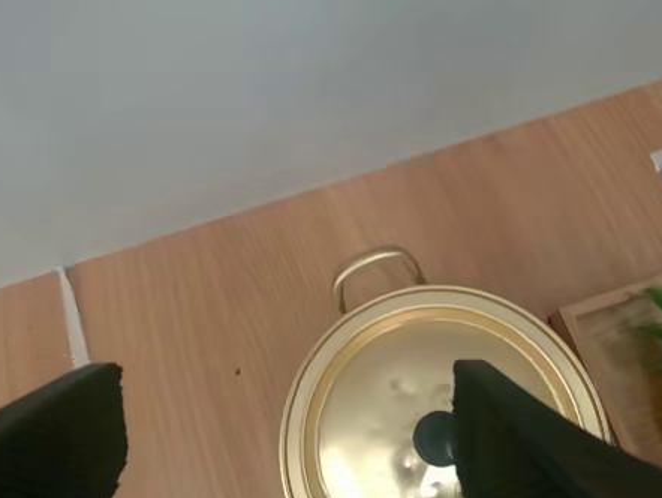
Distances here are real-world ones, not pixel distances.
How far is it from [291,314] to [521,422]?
0.335 m

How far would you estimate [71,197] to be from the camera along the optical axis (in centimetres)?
36.5

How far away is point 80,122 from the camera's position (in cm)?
30.4

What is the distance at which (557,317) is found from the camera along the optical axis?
1.231 feet

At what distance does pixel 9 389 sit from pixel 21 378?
1.0 cm

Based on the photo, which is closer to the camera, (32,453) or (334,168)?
(32,453)

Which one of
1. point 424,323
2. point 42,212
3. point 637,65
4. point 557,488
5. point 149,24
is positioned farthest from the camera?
point 637,65

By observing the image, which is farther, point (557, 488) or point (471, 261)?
point (471, 261)

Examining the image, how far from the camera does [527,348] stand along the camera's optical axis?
316 mm

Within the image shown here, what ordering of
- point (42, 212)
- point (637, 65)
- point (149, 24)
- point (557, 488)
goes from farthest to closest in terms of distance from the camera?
point (637, 65) > point (42, 212) > point (149, 24) > point (557, 488)

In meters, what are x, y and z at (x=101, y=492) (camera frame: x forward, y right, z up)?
(0.106, -0.041, -0.044)

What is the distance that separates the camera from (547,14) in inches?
13.22

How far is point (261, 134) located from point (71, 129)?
109 mm

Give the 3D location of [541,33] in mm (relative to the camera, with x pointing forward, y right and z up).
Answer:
(352, 130, 133)

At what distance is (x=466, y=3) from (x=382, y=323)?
18.0cm

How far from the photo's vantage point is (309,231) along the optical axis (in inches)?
17.11

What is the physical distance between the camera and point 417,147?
438 mm

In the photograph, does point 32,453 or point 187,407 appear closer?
point 32,453

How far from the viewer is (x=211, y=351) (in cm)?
40.9

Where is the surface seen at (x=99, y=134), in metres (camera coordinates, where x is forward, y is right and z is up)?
(0.318, -0.125, 0.062)

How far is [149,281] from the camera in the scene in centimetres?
43.4

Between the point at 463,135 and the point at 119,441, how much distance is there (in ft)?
1.241

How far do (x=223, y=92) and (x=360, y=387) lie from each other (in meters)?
0.177
